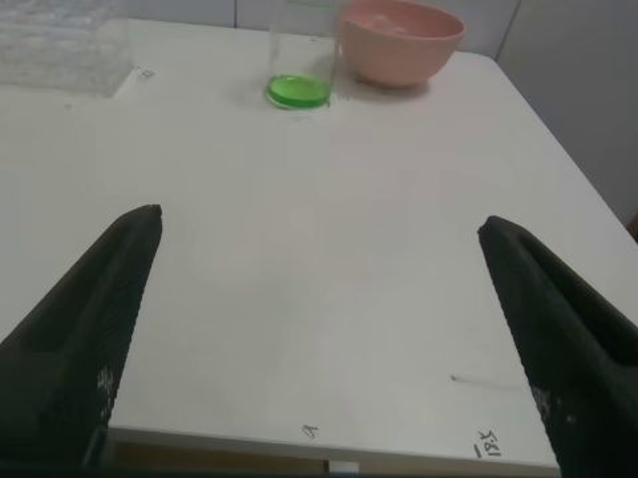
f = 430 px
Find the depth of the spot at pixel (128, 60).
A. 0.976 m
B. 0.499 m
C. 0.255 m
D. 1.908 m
B.

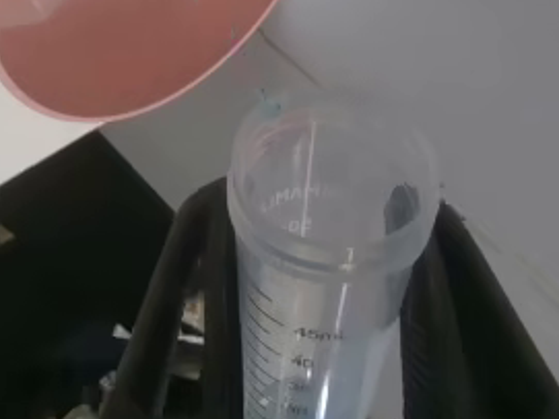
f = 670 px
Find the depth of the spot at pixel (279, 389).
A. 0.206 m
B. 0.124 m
B.

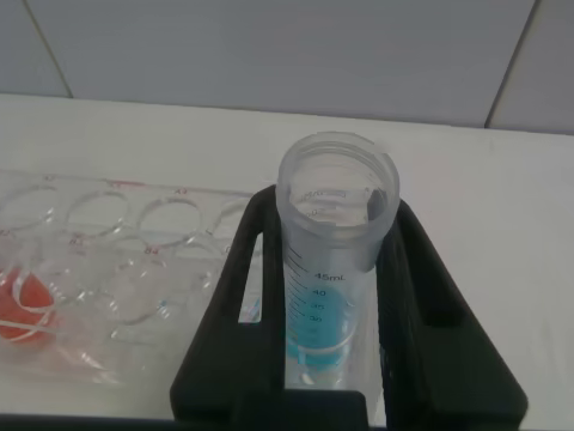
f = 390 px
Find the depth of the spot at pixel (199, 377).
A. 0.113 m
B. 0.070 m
B.

